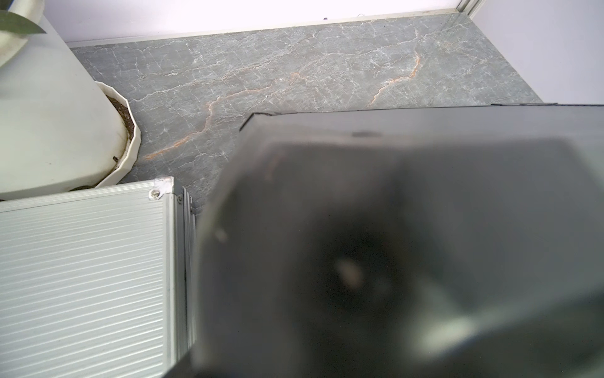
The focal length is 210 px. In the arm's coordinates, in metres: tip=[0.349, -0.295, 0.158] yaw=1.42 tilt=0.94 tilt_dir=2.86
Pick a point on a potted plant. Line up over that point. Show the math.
Potted plant: at (70, 137)
Where the gripper would land: (280, 301)
Offset right in the picture ≈ -0.193 m
Offset up in the picture ≈ 0.120 m
Picture right, in the arm's axes = (cos(yaw), sin(yaw)) = (cos(1.42), sin(1.42)) = (0.150, 0.989)
Picture up, in the arm's axes = (-sin(yaw), cos(yaw)) = (-0.989, 0.150)
Move = offset right · picture right + offset up · picture up = -0.193 · (0.150, 0.989) + 0.120 · (-0.989, 0.150) = (-0.148, -0.173) m
Target = tip + move = (0.349, -0.295) + (-0.148, -0.173) = (0.201, -0.468) m
Length of the move = √((-0.148)² + (-0.173)²) = 0.228 m
Lined up already (within 0.02 m)? 0.228 ≥ 0.02, so no
